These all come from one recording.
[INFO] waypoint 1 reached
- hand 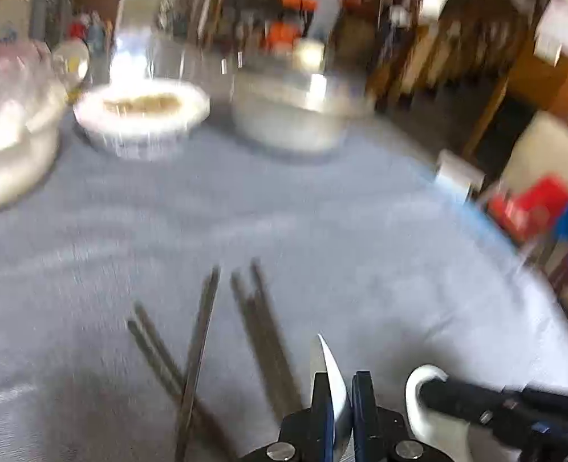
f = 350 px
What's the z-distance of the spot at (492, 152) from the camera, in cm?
199.3 cm

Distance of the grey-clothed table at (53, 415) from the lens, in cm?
16.0 cm

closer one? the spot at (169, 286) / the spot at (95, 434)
the spot at (95, 434)

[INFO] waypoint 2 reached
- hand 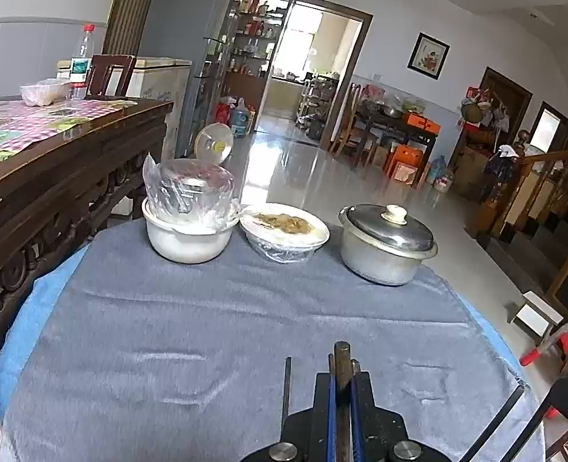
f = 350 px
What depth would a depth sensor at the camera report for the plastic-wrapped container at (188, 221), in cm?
55.4 cm

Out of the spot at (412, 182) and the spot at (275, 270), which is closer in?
the spot at (275, 270)

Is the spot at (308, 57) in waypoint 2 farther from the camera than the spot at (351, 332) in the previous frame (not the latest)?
yes

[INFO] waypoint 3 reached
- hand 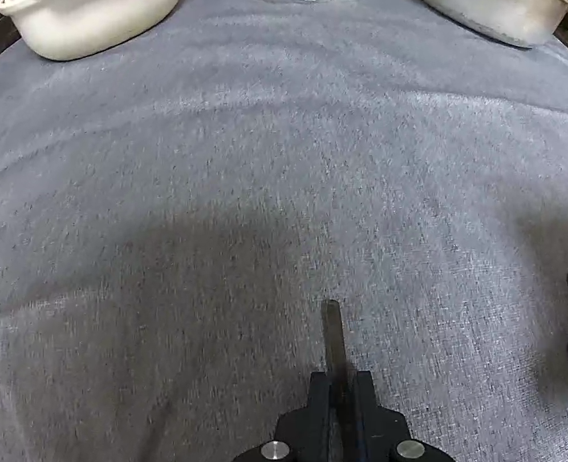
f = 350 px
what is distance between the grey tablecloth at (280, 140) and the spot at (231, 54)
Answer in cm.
9.5 cm

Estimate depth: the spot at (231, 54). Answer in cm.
22.2 cm

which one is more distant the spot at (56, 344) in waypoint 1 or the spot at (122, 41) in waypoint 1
the spot at (122, 41) in waypoint 1

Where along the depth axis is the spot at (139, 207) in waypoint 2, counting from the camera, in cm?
101.7 cm

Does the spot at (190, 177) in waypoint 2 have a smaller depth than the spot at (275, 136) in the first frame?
no

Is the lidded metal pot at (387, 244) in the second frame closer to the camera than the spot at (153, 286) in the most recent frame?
no

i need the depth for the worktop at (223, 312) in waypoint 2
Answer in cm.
51.1 cm

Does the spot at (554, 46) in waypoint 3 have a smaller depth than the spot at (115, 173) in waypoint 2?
yes

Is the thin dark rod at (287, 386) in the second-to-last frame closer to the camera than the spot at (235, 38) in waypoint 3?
no

